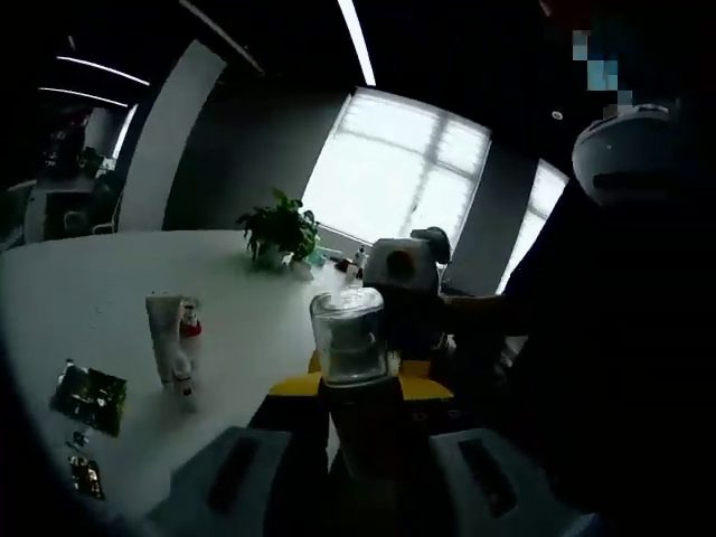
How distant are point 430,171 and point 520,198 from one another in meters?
1.093

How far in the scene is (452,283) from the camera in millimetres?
2414

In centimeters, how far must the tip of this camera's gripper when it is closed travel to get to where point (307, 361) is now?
46.8

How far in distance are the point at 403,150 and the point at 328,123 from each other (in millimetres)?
926

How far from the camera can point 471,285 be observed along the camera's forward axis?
2.380 m

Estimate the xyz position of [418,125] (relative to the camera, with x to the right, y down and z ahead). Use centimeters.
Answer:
(64.1, -162.7, 228.3)

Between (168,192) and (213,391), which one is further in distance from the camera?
(168,192)

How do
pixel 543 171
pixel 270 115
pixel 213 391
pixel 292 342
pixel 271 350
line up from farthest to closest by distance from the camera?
pixel 270 115, pixel 543 171, pixel 292 342, pixel 271 350, pixel 213 391

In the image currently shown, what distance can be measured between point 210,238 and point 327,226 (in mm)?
1586

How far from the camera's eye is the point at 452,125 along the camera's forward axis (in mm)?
2204

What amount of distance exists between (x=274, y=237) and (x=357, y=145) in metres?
1.924

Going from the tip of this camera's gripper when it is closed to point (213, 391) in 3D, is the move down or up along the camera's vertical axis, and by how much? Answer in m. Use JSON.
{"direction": "down", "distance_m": 0.170}

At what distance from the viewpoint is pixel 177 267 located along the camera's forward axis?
26.04 inches

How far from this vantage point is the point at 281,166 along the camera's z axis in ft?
8.201

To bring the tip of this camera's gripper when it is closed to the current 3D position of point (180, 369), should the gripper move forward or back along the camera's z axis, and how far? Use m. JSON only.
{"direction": "forward", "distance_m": 0.108}

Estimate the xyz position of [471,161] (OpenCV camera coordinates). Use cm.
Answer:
(121.1, -119.2, 223.6)

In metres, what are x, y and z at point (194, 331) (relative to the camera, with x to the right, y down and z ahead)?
(-0.259, 0.096, 0.287)

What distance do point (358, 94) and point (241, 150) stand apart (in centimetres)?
167.5

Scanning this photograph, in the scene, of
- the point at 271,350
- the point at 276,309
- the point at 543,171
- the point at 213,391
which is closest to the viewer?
the point at 213,391

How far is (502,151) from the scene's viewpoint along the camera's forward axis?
208.7cm

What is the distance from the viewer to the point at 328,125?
235.7 cm

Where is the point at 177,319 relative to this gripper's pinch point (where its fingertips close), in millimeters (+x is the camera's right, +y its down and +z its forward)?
(-261, 21, 130)

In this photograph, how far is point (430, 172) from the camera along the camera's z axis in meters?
2.351

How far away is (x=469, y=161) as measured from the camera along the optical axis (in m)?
2.242

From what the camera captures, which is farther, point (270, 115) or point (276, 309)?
point (270, 115)

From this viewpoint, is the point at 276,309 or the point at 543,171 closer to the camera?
the point at 276,309

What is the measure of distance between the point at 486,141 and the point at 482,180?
52.1 cm
